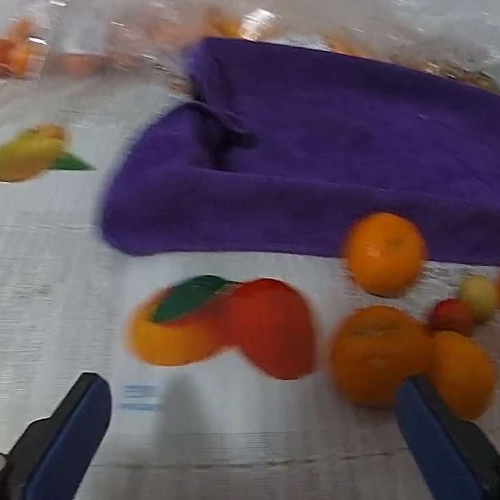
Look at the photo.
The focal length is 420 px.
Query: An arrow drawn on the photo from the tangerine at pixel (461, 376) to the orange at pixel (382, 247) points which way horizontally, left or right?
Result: left
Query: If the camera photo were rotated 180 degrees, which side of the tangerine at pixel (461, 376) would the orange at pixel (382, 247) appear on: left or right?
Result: right
